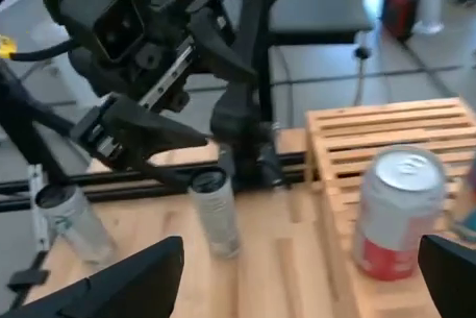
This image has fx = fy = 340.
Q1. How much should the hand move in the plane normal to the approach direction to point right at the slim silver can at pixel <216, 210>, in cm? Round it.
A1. 9 left, 13 down

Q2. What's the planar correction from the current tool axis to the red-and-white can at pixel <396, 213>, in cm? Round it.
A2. 8 right, 5 down

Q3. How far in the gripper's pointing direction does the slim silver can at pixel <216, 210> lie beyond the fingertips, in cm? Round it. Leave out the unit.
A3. 33

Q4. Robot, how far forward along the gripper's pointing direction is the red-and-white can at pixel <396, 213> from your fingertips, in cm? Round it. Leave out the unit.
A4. 13

